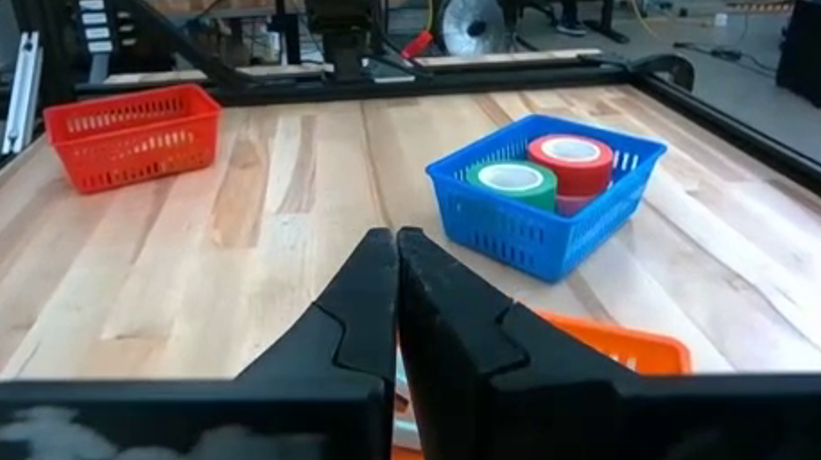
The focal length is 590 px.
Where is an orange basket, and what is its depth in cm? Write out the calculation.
Pixel: (128, 138)
Edge pixels: (58, 152), (217, 124)
Size in pixels = √((217 − 58)² + (152 − 124)²) = 161 px
Real size ≈ 13.9 cm
Depth = focal length × real size / size in pixels = 590 × 13.9 / 161 = 50.9 cm
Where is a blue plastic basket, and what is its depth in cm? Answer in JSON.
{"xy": [542, 242], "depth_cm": 36.7}
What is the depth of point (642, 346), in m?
0.249
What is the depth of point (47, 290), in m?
0.395
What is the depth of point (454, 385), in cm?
7.2
